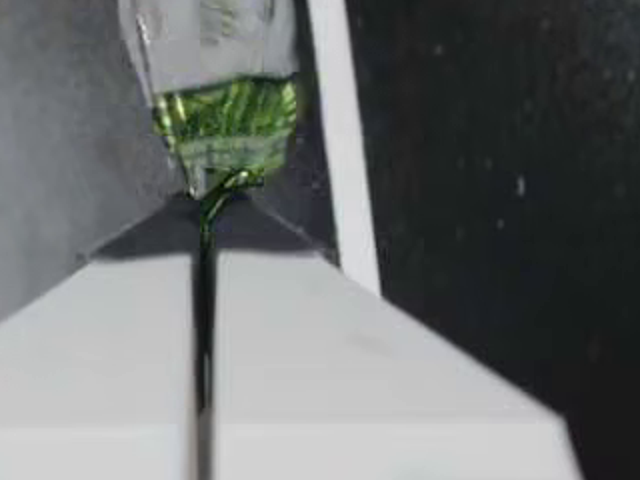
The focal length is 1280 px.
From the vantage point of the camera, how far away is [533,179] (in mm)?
329

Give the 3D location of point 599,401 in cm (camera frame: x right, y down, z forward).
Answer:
(6.8, 4.0, 32.0)

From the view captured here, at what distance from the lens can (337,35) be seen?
339mm

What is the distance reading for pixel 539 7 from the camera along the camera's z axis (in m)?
0.335

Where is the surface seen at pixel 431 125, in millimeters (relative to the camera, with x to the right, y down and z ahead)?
(28, -30, 333)

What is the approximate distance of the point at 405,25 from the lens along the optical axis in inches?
13.30

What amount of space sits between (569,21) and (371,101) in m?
0.054

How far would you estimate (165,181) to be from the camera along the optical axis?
337mm

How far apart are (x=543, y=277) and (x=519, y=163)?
30 mm

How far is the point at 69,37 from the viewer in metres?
0.346

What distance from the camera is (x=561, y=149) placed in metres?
0.330

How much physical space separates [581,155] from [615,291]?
0.116ft

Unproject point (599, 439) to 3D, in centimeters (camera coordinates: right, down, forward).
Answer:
(6.8, 4.9, 31.9)

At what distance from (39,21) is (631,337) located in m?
0.177

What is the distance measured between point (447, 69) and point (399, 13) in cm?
2.0

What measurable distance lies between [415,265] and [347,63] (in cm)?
5.6

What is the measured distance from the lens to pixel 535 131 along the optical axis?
331mm

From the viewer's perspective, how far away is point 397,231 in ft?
1.084
